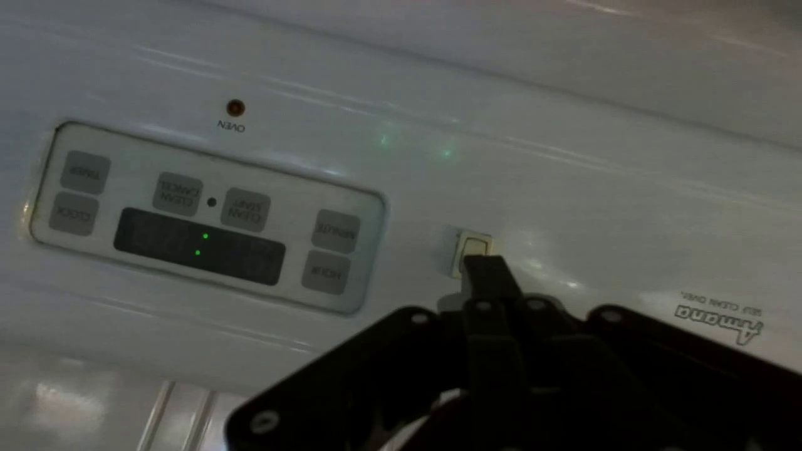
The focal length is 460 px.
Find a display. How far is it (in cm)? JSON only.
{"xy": [199, 245], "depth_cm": 19.6}
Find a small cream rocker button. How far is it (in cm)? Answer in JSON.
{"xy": [474, 244], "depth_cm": 19.8}
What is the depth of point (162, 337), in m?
0.193
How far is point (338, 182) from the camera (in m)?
0.198
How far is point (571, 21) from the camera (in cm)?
27.5
